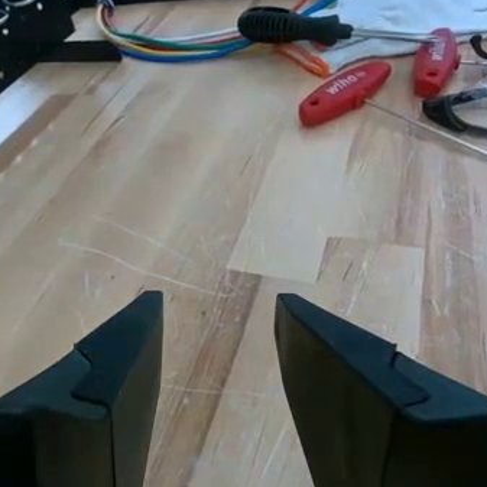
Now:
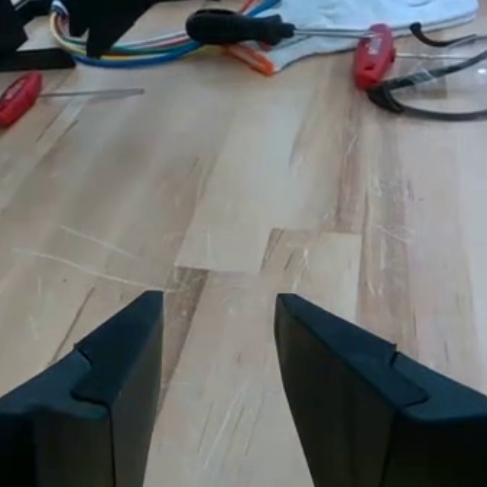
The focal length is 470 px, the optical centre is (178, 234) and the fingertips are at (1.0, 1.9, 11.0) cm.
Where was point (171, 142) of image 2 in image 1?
[222, 142]
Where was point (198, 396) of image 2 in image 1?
[253, 405]
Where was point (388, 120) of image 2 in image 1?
[450, 134]
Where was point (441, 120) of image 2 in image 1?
out of view
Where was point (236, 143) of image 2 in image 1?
[289, 146]
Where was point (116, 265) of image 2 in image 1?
[165, 264]
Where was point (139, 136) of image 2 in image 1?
[189, 134]
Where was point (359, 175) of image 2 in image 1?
[421, 187]
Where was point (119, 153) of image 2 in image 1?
[167, 151]
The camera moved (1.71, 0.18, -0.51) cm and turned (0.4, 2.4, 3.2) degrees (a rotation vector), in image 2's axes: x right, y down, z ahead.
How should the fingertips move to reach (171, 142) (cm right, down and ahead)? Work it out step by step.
Match in image 1: (222, 142)
Lens distortion: small
Without the rotation = (222, 142) rotated by (-0.4, -2.4, -3.2) degrees = (197, 144)
Disparity in x = 197 − 171 = 26 px
Pixels from centre = 197 − 178 = 19 px
Depth = (focal length × move right − pixels from centre × move ahead) / disparity = (470 × 1.71 − 19 × (-0.51)) / 26 = (803.7 − (-9.69)) / 26 = 813.39 / 26 = 31.3 cm
Right of the camera = (x − centre x) × depth / focal length = (171 − 178) × 31.3 / 470 = -0.5 cm
Down from the camera = (y − centre y) × depth / focal length = (142 − 234) × 31.3 / 470 = -6.1 cm
Offset = (right, down, depth) − fingertips = (-0.5, -6.1, 31.3) − (1.0, 1.9, 11.0) = (-1.5, -8.0, 20.3) cm
If I closed now, would that point be between the fingertips? no
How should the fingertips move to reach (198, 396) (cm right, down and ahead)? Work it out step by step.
Match in image 1: (253, 405)
Lens distortion: small
Without the rotation = (253, 405) rotated by (-0.4, -2.4, -3.2) degrees = (243, 404)
Disparity in x = 243 − 198 = 45 px
Pixels from centre = 243 − 178 = 65 px
Depth = (focal length × move right − pixels from centre × move ahead) / disparity = (470 × 1.71 − 65 × (-0.51)) / 45 = (803.7 − (-33.15)) / 45 = 836.85 / 45 = 18.6 cm
Right of the camera = (x − centre x) × depth / focal length = (198 − 178) × 18.6 / 470 = 0.8 cm
Down from the camera = (y − centre y) × depth / focal length = (396 − 234) × 18.6 / 470 = 6.4 cm
Offset = (right, down, depth) − fingertips = (0.8, 6.4, 18.6) − (1.0, 1.9, 11.0) = (-0.2, 4.5, 7.6) cm
If I closed now, would that point be between the fingertips? no
